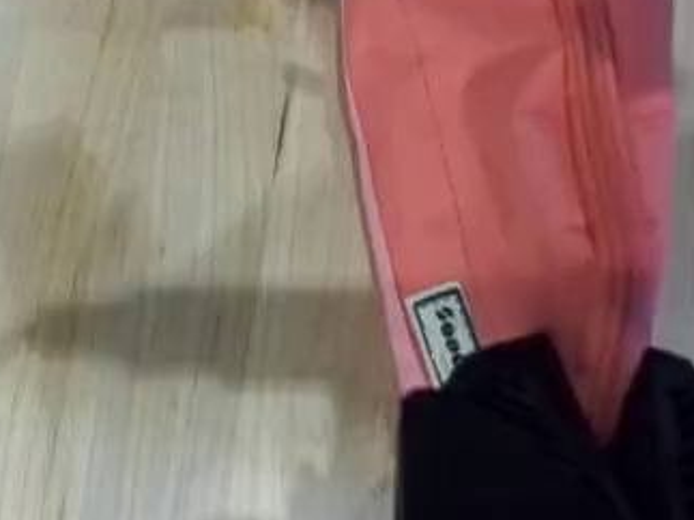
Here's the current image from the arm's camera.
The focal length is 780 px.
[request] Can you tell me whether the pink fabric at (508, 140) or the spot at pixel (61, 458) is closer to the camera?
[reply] The pink fabric at (508, 140).
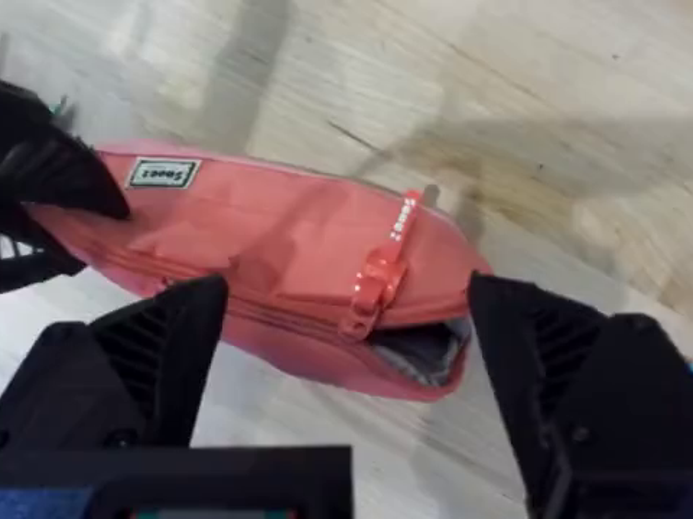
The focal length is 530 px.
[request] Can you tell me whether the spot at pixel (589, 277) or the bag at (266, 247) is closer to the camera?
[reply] The bag at (266, 247).
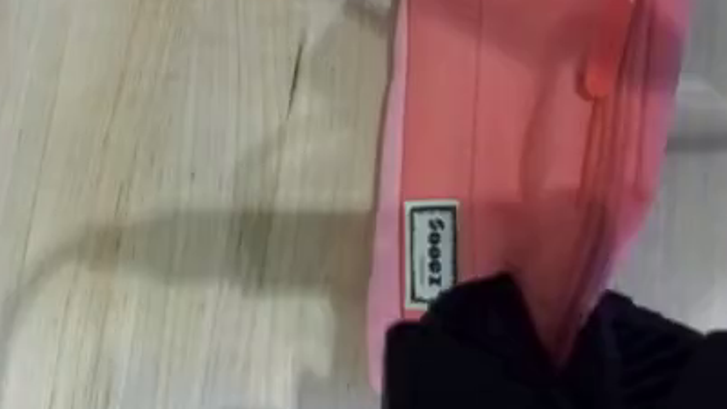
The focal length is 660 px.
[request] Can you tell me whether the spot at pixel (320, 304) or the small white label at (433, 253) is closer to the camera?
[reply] The small white label at (433, 253).
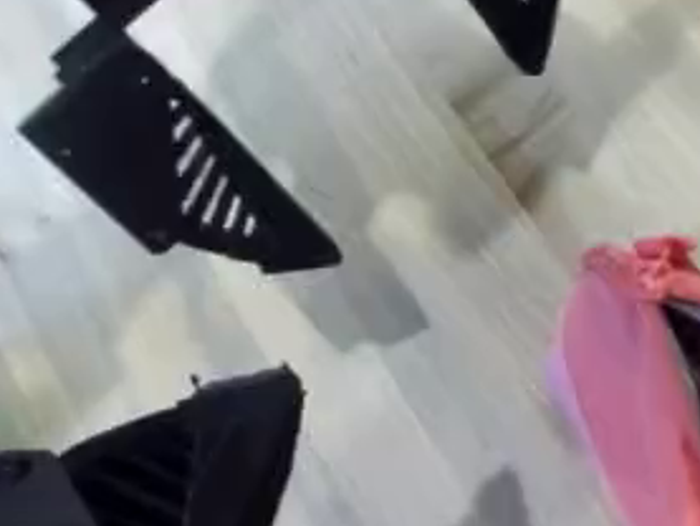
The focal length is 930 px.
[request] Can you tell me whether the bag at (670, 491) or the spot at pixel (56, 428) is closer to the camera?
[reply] The bag at (670, 491).
